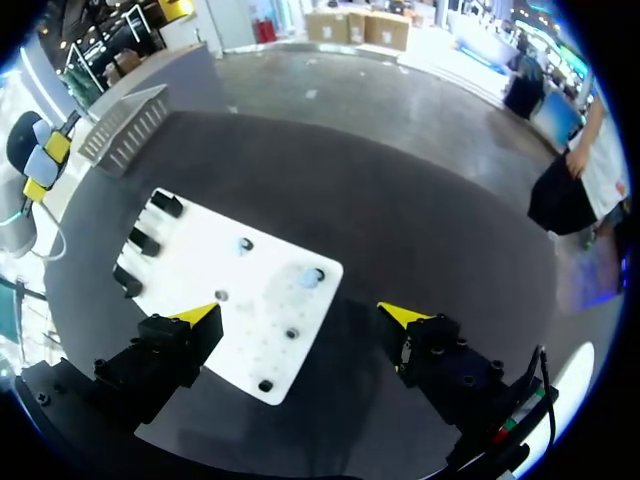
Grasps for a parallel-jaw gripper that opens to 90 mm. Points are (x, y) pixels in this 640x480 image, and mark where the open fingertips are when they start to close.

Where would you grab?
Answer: [[291, 292], [329, 270]]

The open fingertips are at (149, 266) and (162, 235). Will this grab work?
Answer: Yes

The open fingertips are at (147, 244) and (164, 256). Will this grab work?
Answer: Yes

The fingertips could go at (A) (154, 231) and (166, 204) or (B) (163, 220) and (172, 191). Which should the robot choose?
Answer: B

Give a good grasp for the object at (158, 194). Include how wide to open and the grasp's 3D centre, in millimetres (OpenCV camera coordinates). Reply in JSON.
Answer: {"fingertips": [[161, 219], [176, 193]], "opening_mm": 42, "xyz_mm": [-188, -36, 242]}

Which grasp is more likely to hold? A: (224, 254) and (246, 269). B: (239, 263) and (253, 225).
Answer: B

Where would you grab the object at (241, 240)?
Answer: [[242, 259], [247, 230]]

